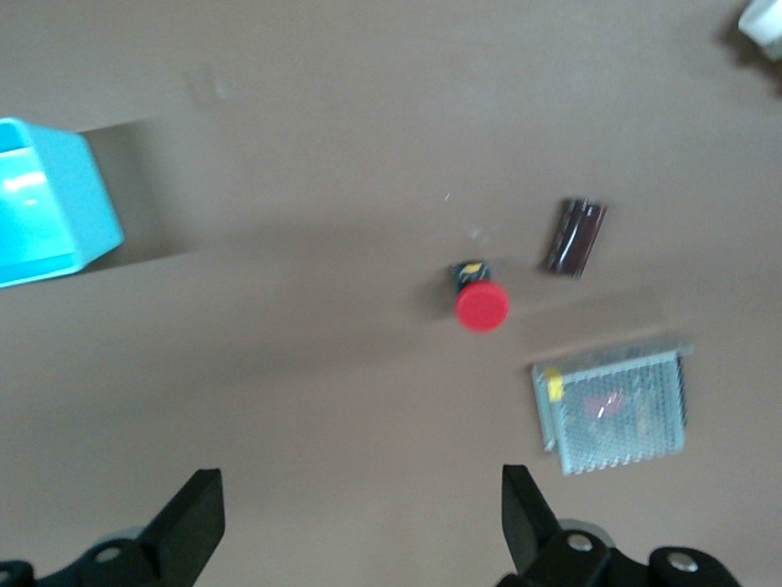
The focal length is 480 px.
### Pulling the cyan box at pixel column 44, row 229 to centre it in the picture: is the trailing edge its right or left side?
Left.

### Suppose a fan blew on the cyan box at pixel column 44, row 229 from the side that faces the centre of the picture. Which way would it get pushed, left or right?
Left.

